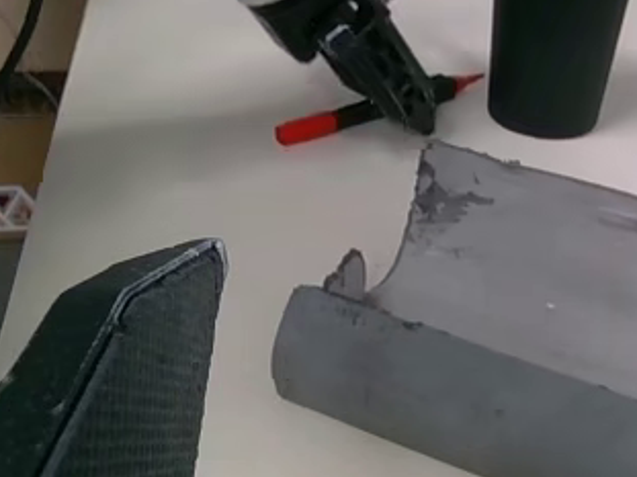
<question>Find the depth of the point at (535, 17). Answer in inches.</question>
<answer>around 14.4 inches</answer>
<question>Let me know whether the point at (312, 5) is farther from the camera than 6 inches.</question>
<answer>yes</answer>
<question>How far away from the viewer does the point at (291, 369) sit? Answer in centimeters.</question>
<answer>around 23.8 centimeters</answer>
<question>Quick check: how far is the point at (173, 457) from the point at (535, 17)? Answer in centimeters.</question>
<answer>around 32.7 centimeters</answer>
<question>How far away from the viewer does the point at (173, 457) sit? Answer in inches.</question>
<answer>around 3.3 inches</answer>
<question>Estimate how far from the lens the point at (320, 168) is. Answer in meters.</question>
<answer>around 0.366 meters</answer>
